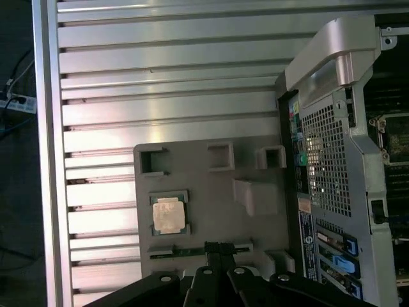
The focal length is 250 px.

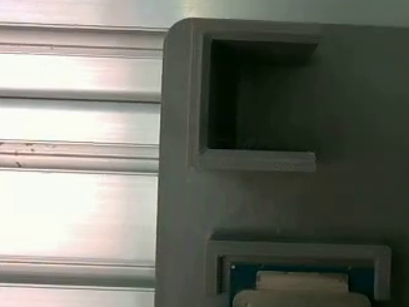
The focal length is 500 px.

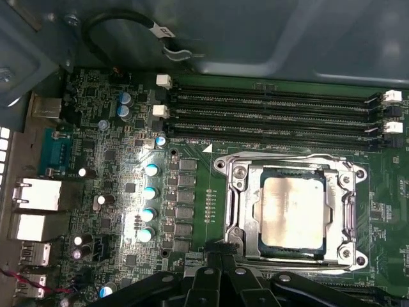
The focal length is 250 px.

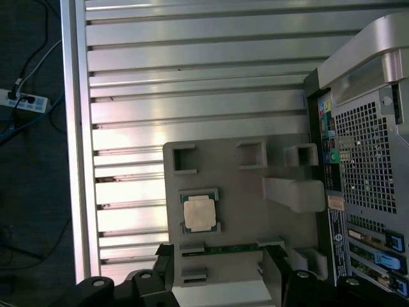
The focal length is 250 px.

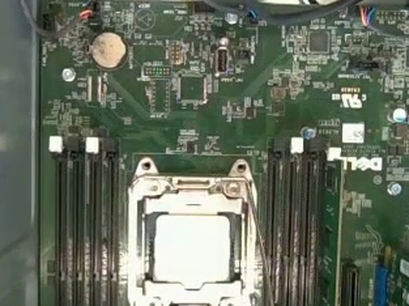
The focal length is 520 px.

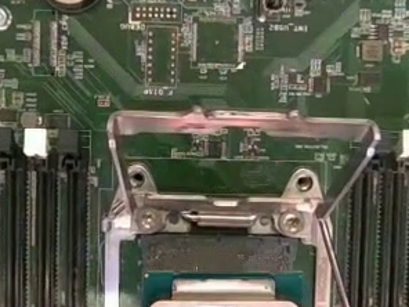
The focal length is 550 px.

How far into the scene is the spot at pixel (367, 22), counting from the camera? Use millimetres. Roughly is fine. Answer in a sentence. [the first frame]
The picture puts the spot at pixel (367, 22) at a depth of 214 millimeters.
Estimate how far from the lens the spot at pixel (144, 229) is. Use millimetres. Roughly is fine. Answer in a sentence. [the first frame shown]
The scene depth at the spot at pixel (144, 229) is 360 millimeters.
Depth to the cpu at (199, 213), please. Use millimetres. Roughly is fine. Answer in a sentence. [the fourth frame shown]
The estimated depth of the cpu at (199, 213) from the camera is 349 millimeters.
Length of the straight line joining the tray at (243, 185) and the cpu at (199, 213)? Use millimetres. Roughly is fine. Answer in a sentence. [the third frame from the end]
The direct distance between the tray at (243, 185) and the cpu at (199, 213) works out to 74 millimeters.
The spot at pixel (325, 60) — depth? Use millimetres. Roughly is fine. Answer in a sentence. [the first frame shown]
The distance between the lens and the spot at pixel (325, 60) is 232 millimeters.
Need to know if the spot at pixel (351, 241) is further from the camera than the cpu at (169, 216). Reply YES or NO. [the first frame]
NO
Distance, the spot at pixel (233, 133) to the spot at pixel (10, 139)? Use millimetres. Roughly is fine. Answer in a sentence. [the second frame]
In the real scene, the spot at pixel (233, 133) and the spot at pixel (10, 139) are separated by 77 millimeters, point to point.
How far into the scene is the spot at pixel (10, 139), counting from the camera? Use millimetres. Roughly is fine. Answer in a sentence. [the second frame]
Along the camera's viewing axis, the spot at pixel (10, 139) is 179 millimeters out.
